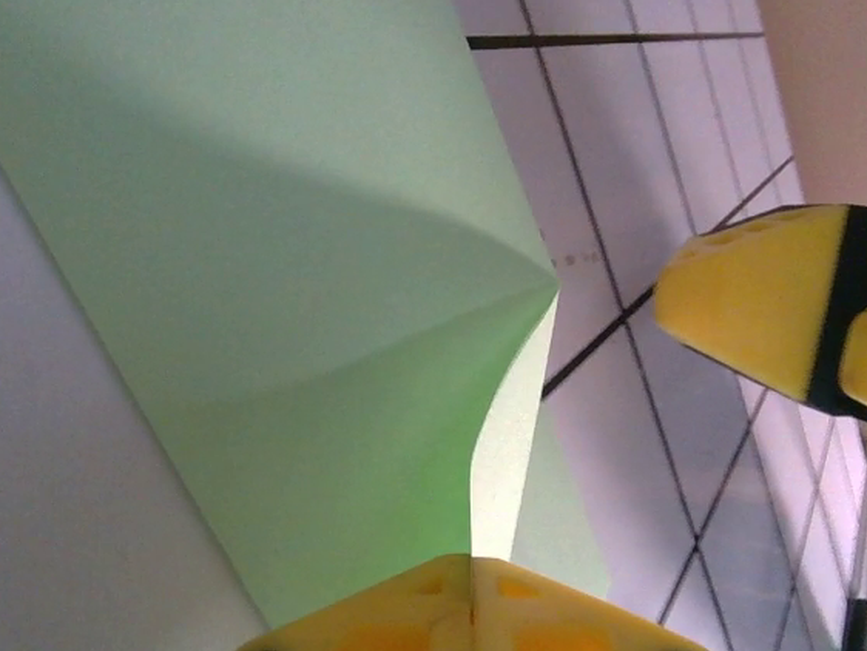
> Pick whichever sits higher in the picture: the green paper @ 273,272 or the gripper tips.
The green paper @ 273,272
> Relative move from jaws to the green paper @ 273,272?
Left by 3.6 cm, up by 3.7 cm, forward by 4.3 cm
